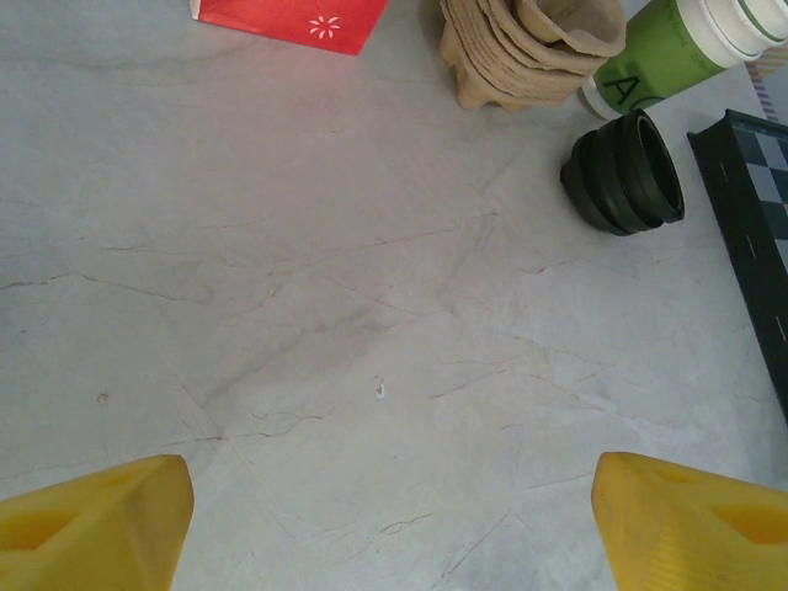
On screen, must the cardboard carriers move down or up to reach the black lids?
(1) up
(2) down
2

From the cardboard carriers, is the gripper toward the left or right edge of the image?
(1) left
(2) right
1

To widen the gripper's gap from the black lids, is a move to the left or to the right needed?
(1) right
(2) left
2

